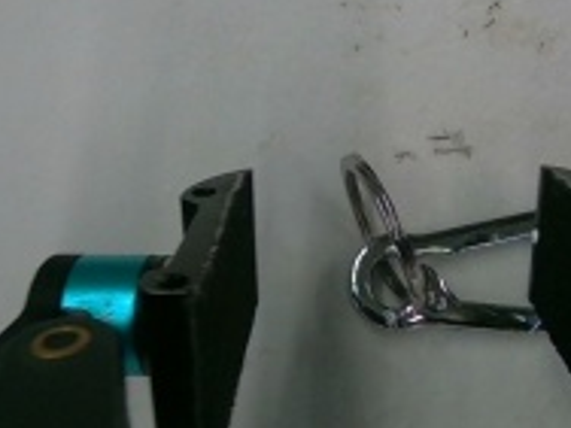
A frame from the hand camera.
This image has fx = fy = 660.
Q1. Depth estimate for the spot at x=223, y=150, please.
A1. Around 142mm

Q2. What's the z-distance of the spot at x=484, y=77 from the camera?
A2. Around 139mm

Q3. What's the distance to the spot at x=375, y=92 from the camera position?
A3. Around 141mm

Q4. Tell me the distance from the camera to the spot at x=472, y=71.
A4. Around 140mm

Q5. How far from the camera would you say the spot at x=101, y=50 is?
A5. Around 153mm

